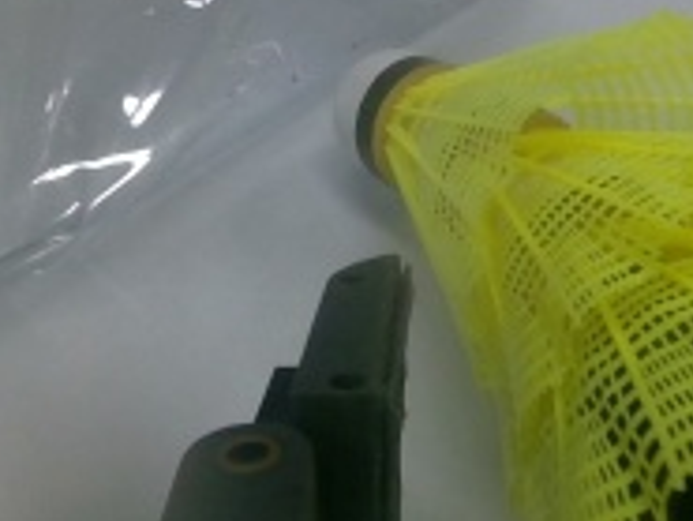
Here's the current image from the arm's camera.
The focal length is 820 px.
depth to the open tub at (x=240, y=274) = Open tub not found.
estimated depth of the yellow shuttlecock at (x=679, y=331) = 8.1 centimetres.
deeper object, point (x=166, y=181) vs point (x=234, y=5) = Point (x=234, y=5).
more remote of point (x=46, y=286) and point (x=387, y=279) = Point (x=46, y=286).
